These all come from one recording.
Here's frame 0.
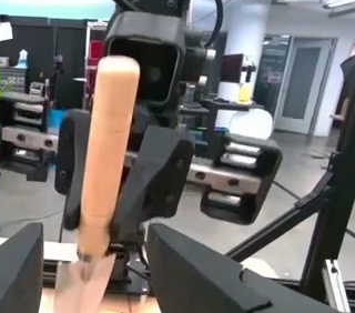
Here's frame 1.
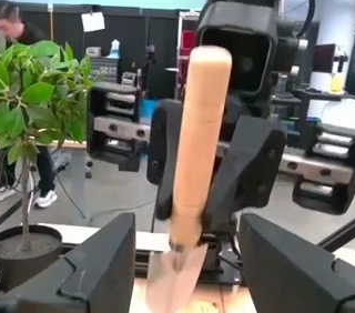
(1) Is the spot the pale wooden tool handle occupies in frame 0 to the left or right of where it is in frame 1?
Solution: left
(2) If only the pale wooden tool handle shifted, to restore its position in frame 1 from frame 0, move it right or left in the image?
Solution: right
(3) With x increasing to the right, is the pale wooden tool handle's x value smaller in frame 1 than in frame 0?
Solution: no
